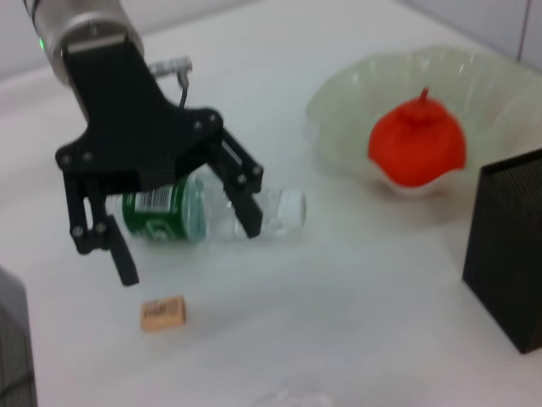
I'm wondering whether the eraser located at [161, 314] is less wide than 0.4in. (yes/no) No
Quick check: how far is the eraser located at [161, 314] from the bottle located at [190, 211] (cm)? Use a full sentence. The segment joining the eraser located at [161, 314] and the bottle located at [190, 211] has a length of 8.6cm.
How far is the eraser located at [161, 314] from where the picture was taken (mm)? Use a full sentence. The eraser located at [161, 314] is at a depth of 390mm.
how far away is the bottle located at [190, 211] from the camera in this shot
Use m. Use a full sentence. The z-distance from the camera to the bottle located at [190, 211] is 0.423m.
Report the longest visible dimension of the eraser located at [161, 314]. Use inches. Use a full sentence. The object referred to as the eraser located at [161, 314] is roughly 1.3in long.
